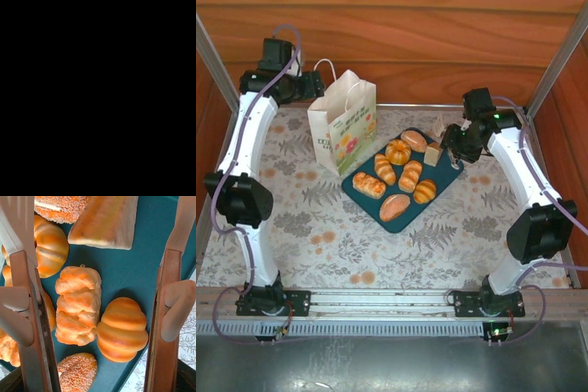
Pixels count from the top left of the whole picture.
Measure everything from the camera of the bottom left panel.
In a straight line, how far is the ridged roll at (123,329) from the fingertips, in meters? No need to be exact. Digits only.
0.16
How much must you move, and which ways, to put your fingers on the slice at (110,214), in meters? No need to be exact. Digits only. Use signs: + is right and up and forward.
[0.01, 0.06, 0.15]
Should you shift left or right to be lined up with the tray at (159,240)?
right
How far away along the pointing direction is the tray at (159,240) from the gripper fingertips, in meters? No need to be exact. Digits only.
0.20
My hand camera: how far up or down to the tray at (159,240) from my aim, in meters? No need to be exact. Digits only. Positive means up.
0.02
